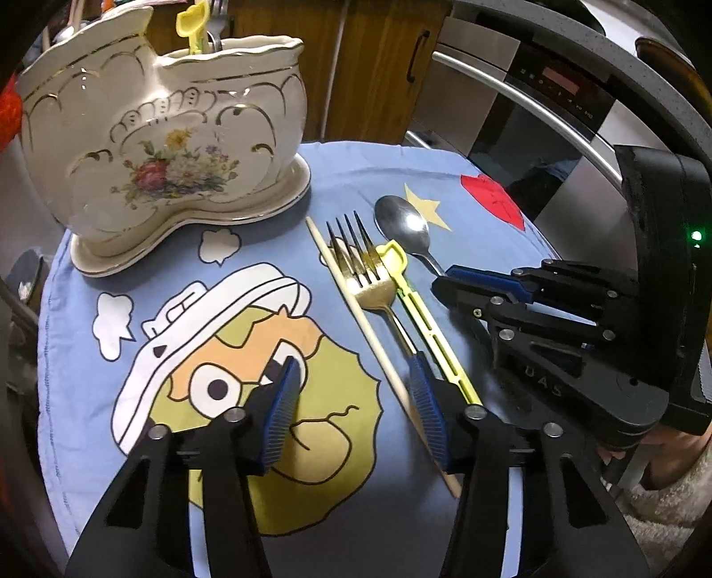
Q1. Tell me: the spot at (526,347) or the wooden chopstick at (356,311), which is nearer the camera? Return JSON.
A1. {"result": "spot at (526,347)"}

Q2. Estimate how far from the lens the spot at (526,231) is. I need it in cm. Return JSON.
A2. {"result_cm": 23.6}

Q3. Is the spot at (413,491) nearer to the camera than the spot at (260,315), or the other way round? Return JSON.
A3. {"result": "spot at (413,491)"}

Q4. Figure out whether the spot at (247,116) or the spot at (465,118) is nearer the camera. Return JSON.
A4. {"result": "spot at (247,116)"}

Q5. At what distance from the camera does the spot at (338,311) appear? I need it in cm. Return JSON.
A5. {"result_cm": 15.2}

